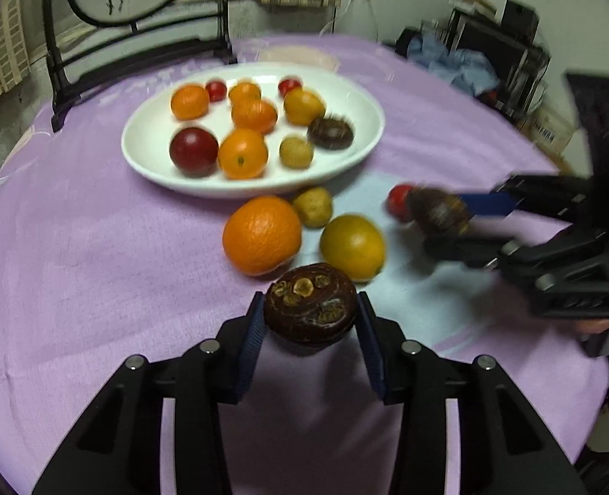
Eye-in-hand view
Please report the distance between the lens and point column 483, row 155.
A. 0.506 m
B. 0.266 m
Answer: B
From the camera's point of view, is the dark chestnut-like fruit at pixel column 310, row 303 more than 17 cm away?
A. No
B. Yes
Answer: A
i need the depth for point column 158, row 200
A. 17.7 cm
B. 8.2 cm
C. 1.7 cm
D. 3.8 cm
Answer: A
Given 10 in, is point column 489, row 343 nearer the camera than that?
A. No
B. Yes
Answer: B
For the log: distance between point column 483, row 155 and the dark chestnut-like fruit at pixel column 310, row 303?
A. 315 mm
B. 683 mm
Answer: A
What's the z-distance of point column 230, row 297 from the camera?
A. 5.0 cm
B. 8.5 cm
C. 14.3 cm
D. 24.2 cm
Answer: C
